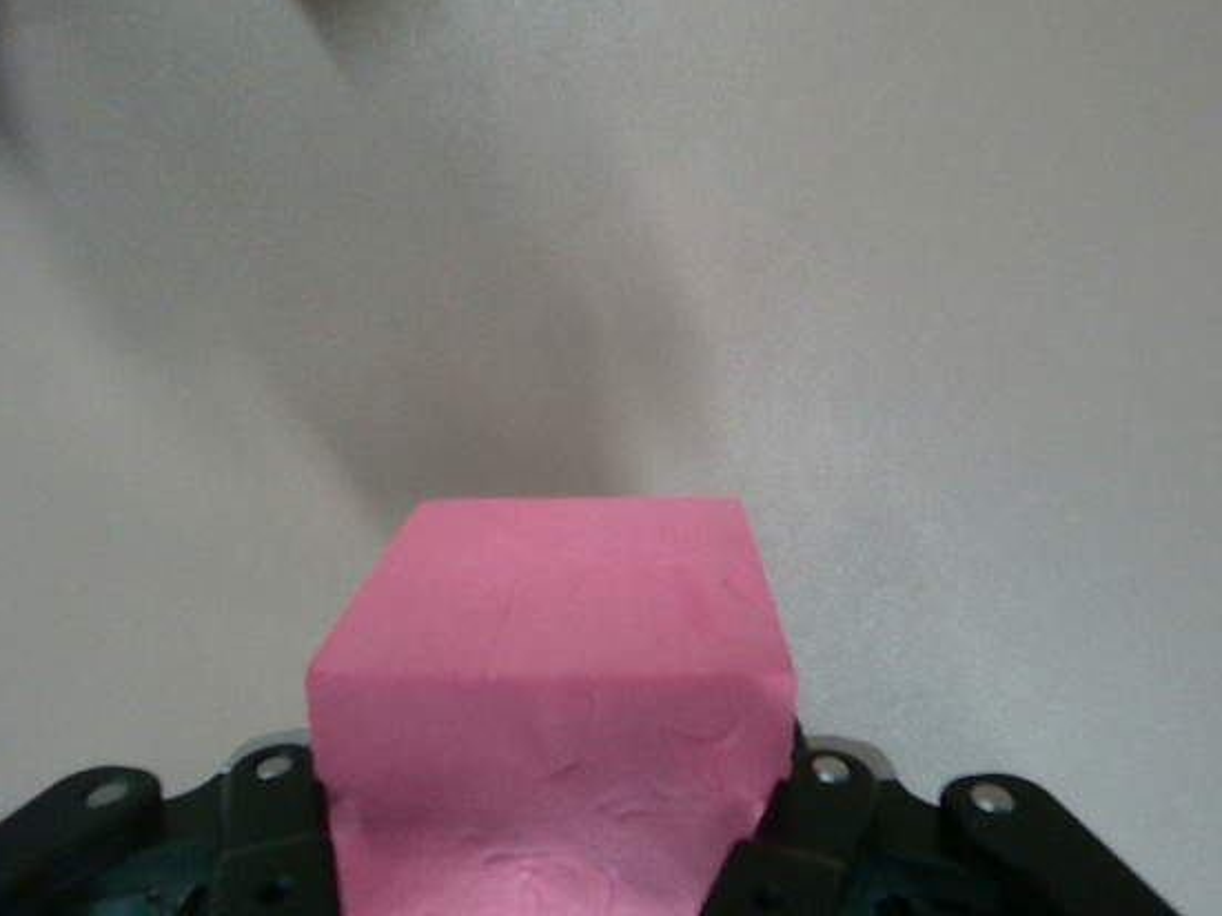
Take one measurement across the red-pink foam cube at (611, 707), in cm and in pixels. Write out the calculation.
Real span ~ 5.9 cm
Endpoints: (311, 707), (795, 707)
Apparent span = 795 - 311 = 484 px
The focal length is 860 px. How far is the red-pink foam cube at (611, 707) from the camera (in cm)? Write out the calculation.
Depth = focal length * real span / apparent span = 860 * 5.9 / 484 = 10.5 cm
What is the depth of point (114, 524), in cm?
22.8
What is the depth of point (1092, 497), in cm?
22.8
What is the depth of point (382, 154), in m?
0.214
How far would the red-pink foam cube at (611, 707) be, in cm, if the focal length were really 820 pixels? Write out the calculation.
Depth = focal length * real span / apparent span = 820 * 5.9 / 484 = 10.0 cm
